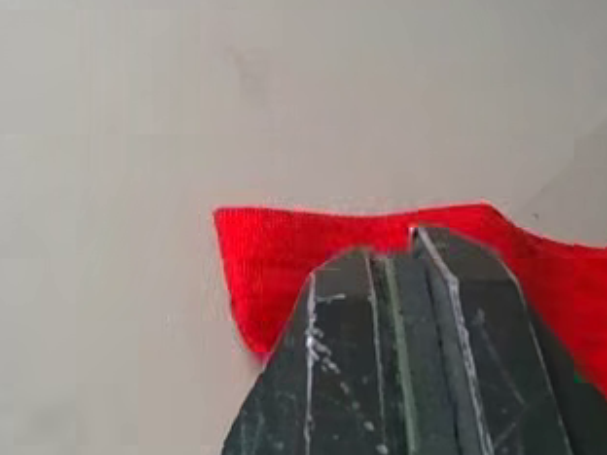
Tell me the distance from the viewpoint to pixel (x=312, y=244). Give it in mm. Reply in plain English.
Maybe 128 mm.
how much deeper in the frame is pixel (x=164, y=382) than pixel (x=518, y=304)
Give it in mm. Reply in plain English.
Close to 45 mm.
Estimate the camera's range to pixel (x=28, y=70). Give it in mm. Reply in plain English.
Approximately 148 mm.
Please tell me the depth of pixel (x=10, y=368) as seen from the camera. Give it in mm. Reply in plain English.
Looks like 113 mm.
